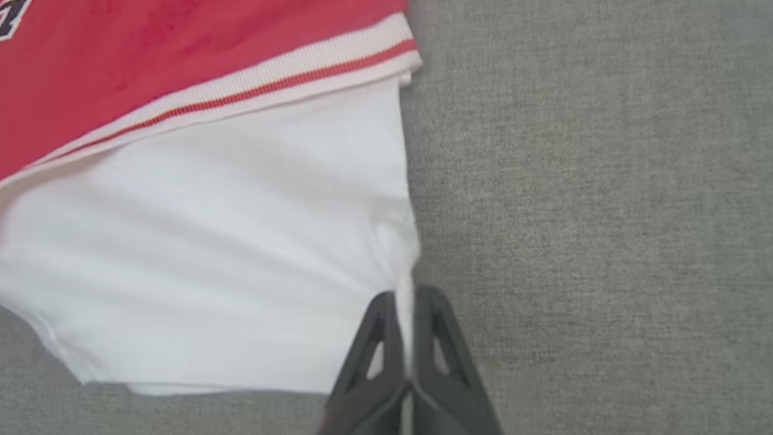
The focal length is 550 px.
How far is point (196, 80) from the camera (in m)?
0.17
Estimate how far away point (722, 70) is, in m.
0.14
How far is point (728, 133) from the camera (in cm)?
14.2
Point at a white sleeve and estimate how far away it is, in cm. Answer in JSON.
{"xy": [224, 256], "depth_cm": 14.9}
